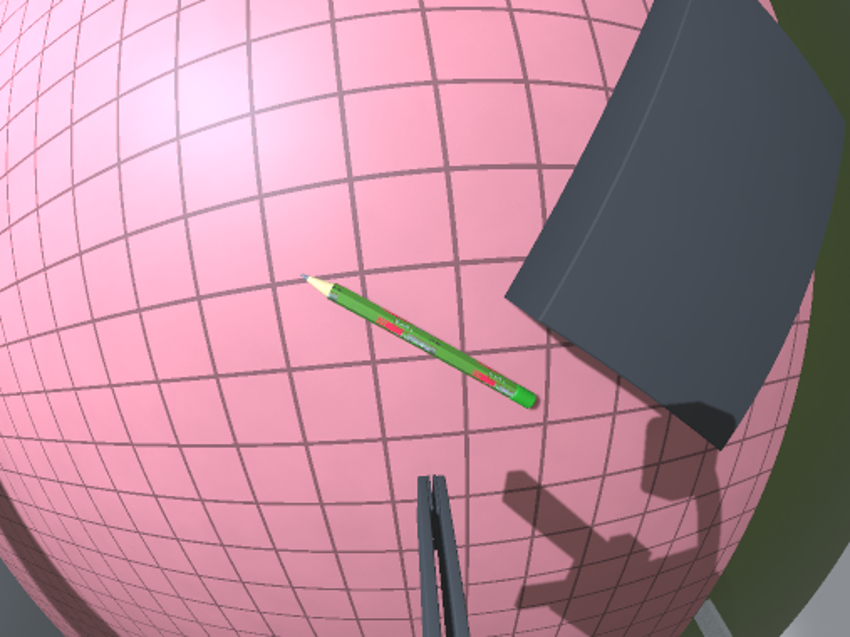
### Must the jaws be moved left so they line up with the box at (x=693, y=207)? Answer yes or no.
No.

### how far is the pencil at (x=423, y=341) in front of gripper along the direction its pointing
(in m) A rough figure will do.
About 0.06 m.

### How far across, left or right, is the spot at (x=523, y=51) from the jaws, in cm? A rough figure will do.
Right 5 cm.

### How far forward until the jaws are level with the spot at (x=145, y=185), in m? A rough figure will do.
About 0.08 m.

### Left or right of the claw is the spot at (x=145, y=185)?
Left.

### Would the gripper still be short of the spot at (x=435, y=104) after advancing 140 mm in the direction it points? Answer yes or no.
No.

